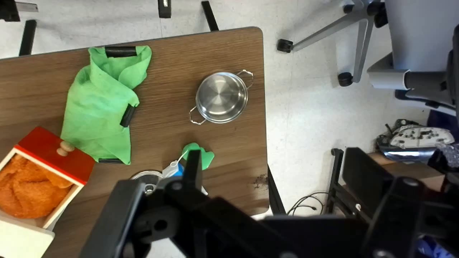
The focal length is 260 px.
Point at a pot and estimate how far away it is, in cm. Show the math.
Position in the image: (219, 96)
Edges: (197, 89), (245, 106)
Size in the image = sqrt((245 - 197)**2 + (106 - 89)**2) = 51 px
True size ~ 9.9 cm
Distance = focal length * true size / size in the image = 260 * 9.9 / 51 = 50.5 cm
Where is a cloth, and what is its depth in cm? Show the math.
Position in the image: (96, 107)
Edges: (93, 158), (115, 46)
Size in the image = sqrt((115 - 93)**2 + (158 - 46)**2) = 114 px
True size ~ 21.6 cm
Distance = focal length * true size / size in the image = 260 * 21.6 / 114 = 49.3 cm
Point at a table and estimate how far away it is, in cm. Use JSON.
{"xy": [236, 140], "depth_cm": 56.6}
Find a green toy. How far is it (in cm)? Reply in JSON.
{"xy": [207, 158], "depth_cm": 55.2}
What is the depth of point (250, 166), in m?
0.60
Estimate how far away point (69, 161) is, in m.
0.44
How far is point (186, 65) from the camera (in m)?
0.48
